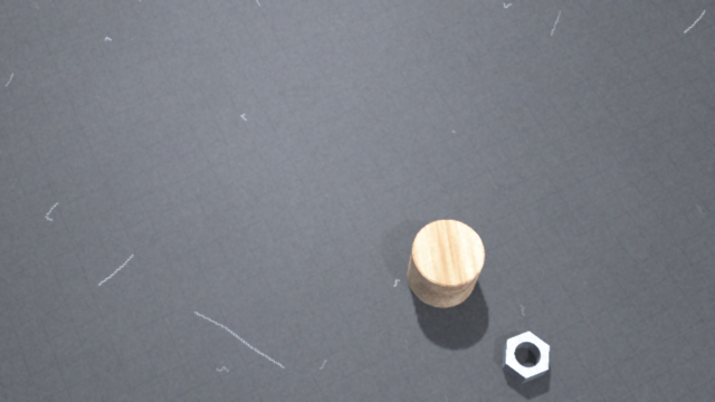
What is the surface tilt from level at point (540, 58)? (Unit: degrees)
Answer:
0
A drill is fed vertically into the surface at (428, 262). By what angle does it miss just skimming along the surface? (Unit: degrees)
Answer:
90
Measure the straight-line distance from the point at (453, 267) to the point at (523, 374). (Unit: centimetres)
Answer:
5.8
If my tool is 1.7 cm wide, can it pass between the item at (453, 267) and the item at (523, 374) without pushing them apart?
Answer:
Yes
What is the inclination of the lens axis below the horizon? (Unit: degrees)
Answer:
64
